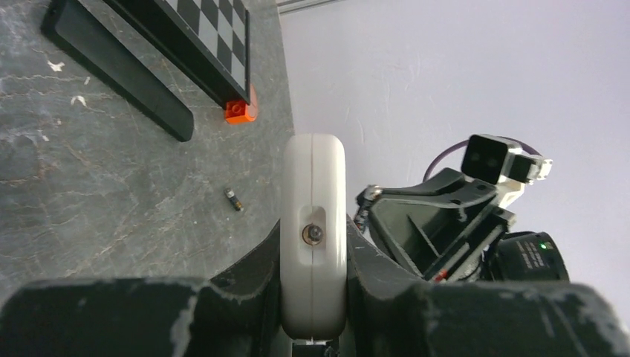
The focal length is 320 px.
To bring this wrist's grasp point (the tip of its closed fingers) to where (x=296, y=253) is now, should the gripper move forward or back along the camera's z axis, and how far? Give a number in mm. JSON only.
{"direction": "back", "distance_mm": 69}

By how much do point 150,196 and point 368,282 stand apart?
0.27 meters

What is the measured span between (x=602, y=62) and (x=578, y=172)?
0.25 meters

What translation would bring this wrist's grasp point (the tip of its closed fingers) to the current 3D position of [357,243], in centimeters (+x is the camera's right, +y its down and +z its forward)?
(1.4, 0.2, -4.5)

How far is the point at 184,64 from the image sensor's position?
0.35 meters

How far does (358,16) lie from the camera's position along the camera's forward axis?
807 millimetres

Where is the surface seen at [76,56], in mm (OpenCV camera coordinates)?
(-173, -87, 226)

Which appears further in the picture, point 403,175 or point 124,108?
point 403,175

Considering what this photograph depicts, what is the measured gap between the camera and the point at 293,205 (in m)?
0.08

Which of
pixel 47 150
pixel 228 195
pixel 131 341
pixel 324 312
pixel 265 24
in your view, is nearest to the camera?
pixel 131 341

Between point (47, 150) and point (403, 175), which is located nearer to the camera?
point (47, 150)

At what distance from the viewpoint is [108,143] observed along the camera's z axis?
24.8 centimetres

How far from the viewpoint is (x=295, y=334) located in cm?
7.7

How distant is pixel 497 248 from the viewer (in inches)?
11.88

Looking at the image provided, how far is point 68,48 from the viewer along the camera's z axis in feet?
0.72

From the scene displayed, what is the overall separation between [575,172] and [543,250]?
0.57 m

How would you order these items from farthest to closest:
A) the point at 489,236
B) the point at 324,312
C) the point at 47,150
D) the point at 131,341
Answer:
the point at 489,236, the point at 47,150, the point at 324,312, the point at 131,341

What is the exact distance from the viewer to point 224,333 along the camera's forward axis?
3.4 cm

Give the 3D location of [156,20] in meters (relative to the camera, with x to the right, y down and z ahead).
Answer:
(-0.148, -0.144, 0.288)

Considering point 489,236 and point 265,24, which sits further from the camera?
point 265,24

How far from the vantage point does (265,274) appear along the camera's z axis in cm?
8.1

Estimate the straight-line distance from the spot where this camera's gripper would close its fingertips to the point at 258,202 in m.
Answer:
0.39

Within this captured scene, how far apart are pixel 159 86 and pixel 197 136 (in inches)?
3.25

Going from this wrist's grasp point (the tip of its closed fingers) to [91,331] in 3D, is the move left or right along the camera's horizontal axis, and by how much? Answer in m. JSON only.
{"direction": "left", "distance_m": 0.021}

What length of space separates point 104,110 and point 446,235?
288mm

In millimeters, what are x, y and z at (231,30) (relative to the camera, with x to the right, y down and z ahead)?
(-114, -191, 411)

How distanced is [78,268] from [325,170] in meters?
0.21
